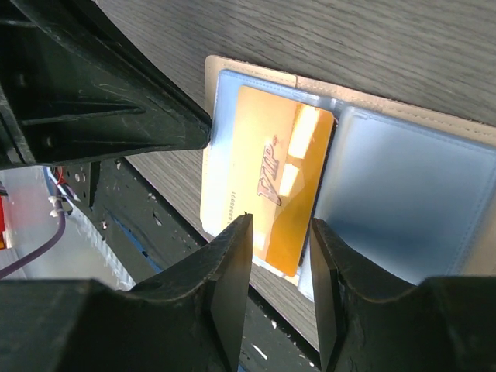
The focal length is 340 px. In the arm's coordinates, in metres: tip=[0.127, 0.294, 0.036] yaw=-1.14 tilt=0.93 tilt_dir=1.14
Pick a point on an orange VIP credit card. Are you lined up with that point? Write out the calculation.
Orange VIP credit card: pixel (284, 128)
Spot straight below the gripper: (296, 218)
Offset right in the image ≈ -0.007 m
Offset up in the image ≈ 0.042 m
Image right, in the arm's axes = (cos(yaw), sin(yaw)) = (cos(-1.14), sin(-1.14)) = (0.418, -0.909)
Image up, in the arm's axes = (-sin(yaw), cos(yaw)) = (0.909, 0.418)
Move = offset right × image right + offset up × image up = -0.007 × (0.418, -0.909) + 0.042 × (0.909, 0.418) = (0.035, 0.024) m
Target = tip + move = (0.127, 0.294) + (0.035, 0.024) = (0.162, 0.318) m
Distance to move = √(0.035² + 0.024²) = 0.042 m
Lined up (within 0.02 m)? 0.042 ≥ 0.02, so no
